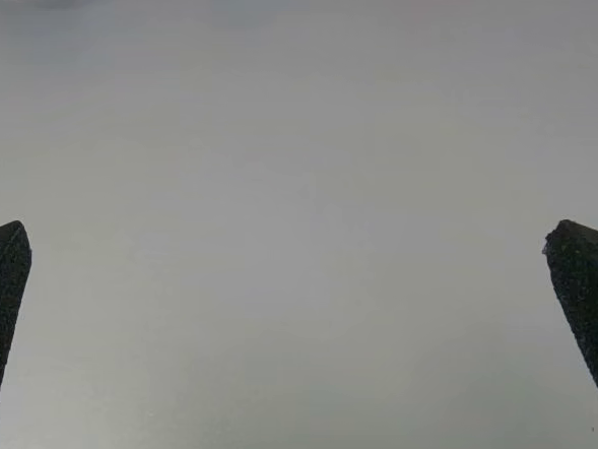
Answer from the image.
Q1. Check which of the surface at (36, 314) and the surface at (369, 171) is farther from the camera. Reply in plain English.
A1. The surface at (369, 171) is more distant.

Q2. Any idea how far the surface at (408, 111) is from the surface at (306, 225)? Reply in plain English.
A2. Looks like 12.1 cm.

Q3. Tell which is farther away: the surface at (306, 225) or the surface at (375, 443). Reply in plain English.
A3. Looks like the surface at (306, 225).

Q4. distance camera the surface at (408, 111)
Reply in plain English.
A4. 41.6 cm.

